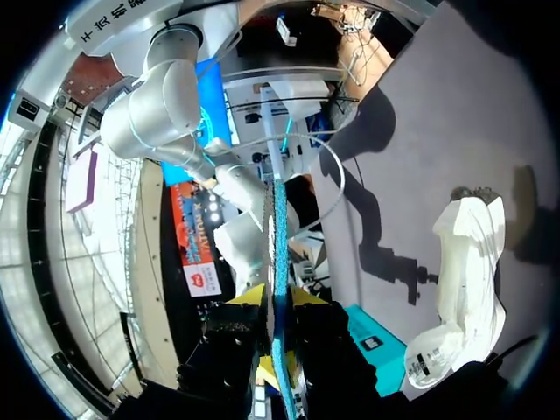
Please estimate how far the spot at pixel column 239, row 112 lies from the spot at pixel column 433, row 238. I need it in m. -> 3.83 m.
Using depth, how far is the spot at pixel column 340, row 225 from the spot at pixel column 353, row 241 (m)? -> 0.11 m.
Estimate the real-world distance between the spot at pixel column 172, row 226 and the spot at pixel column 251, row 81. I need it in m. -> 5.75 m.
What's the z-distance of the spot at pixel column 172, row 226 from the camera (m)? -> 5.72 m.
Is the spot at pixel column 433, row 238 nearer the camera than the spot at pixel column 340, row 225, or is it the reverse? -> The spot at pixel column 433, row 238.
Figure out whether the spot at pixel column 234, row 100 or the spot at pixel column 251, row 81 is nearer the camera. -> The spot at pixel column 251, row 81.
